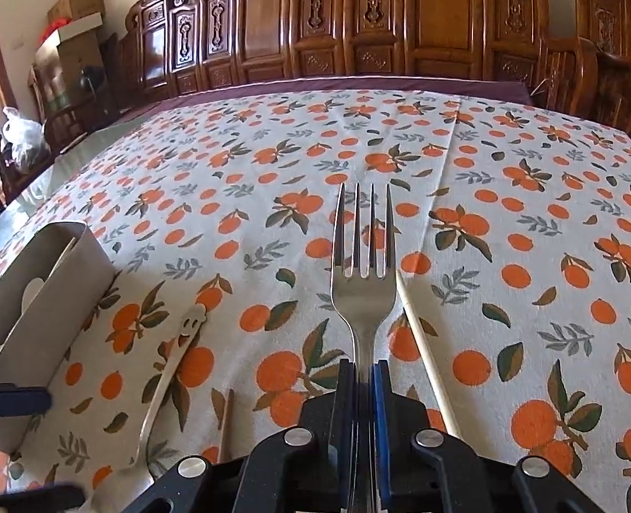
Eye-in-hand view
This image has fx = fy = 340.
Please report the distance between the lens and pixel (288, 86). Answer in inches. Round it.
Estimated at 43 in.
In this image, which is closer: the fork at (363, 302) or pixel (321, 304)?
The closer one is the fork at (363, 302).
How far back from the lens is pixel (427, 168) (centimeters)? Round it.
Close to 31 cm.
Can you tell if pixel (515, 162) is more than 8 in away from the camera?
Yes.
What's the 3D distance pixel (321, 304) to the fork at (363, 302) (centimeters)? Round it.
About 6 cm, straight-line.
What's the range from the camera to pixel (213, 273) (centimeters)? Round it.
Pixel (213, 273) sits about 25 cm away.
